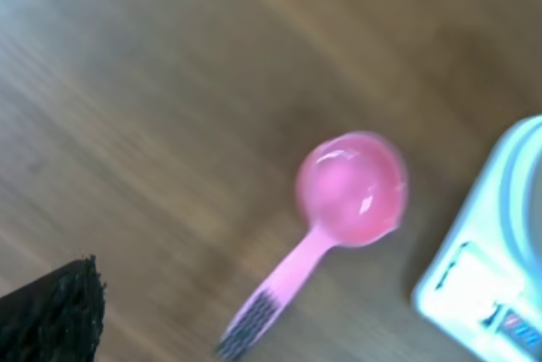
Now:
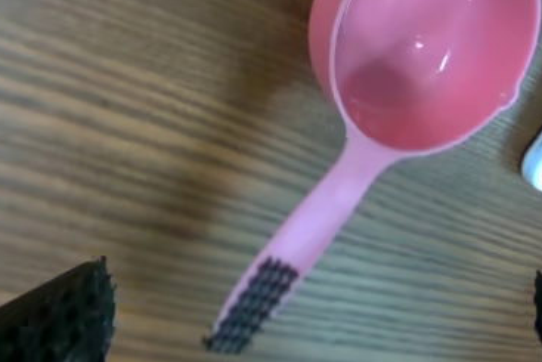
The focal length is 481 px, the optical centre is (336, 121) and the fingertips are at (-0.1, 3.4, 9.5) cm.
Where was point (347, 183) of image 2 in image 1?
[309, 252]
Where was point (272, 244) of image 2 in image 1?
[264, 283]
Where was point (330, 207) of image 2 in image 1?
[297, 264]
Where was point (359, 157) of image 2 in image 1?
[317, 237]
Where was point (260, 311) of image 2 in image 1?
[250, 333]
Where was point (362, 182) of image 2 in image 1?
[317, 253]
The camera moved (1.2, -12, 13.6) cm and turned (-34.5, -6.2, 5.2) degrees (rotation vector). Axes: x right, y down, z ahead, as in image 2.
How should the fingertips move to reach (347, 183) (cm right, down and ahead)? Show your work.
In image 1: (309, 252)
Lens distortion: small
Without the rotation = (309, 252) rotated by (34.5, 6.2, -5.2) degrees = (361, -48)
Parallax in y = -48 - 183 = -231 px
Pixels from centre = -48 - 121 = -169 px
Depth = (focal length × move down - pixels from centre × move ahead) / parallax = (481 × (-12) - (-169) × 13.6) / (-231) = (-5772 - (-2298.4)) / (-231) = -3473.6 / (-231) = 15.0 cm
Right of the camera = (x - centre x) × depth / focal length = (347 - 336) × 15.0 / 481 = 0.3 cm
Down from the camera = (y - centre y) × depth / focal length = (183 - 121) × 15.0 / 481 = 1.9 cm
From the fingertips = (right, down, depth) - fingertips = (0.3, 1.9, 15.0) - (-0.1, 3.4, 9.5) = (0.4, -1.5, 5.5) cm
Is that point where the fingertips would close? no
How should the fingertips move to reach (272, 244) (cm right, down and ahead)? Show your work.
In image 1: (264, 283)
Lens distortion: small
Without the rotation = (264, 283) rotated by (34.5, 6.2, -5.2) degrees = (320, -13)
Parallax in y = -13 - 244 = -257 px
Pixels from centre = -13 - 121 = -134 px
Depth = (focal length × move down - pixels from centre × move ahead) / parallax = (481 × (-12) - (-134) × 13.6) / (-257) = (-5772 - (-1822.4)) / (-257) = -3949.6 / (-257) = 15.4 cm
Right of the camera = (x - centre x) × depth / focal length = (272 - 336) × 15.4 / 481 = -2.0 cm
Down from the camera = (y - centre y) × depth / focal length = (244 - 121) × 15.4 / 481 = 3.9 cm
From the fingertips = (right, down, depth) - fingertips = (-2.0, 3.9, 15.4) - (-0.1, 3.4, 9.5) = (-1.9, 0.5, 5.9) cm
Is that point where the fingertips would close? no
